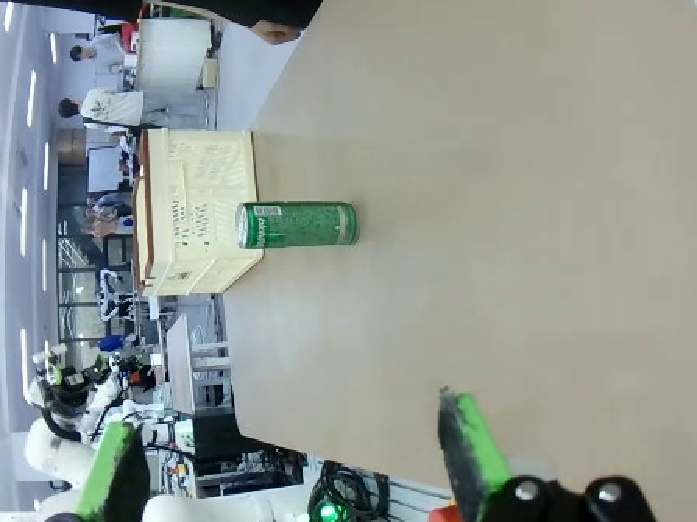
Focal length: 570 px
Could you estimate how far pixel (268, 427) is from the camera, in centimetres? Roughly 99.3 centimetres from the viewpoint.
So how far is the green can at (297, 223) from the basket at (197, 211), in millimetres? About 362 millimetres, straight-line.
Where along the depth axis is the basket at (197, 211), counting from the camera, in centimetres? Depth: 92.7 centimetres.
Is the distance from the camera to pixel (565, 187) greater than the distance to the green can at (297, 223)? No.
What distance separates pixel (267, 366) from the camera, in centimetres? 98.1 centimetres.
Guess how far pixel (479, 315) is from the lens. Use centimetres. Close to 45.2 centimetres.
